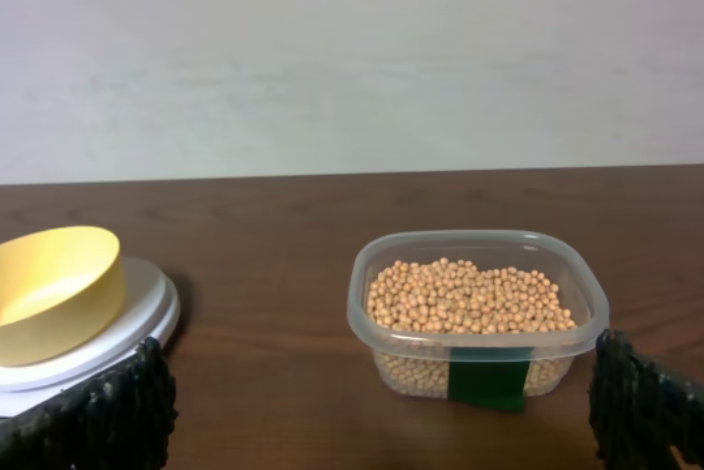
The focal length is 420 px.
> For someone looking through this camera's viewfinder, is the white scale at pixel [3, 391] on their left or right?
left
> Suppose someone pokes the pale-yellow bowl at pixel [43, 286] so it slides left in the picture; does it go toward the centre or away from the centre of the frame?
away from the centre
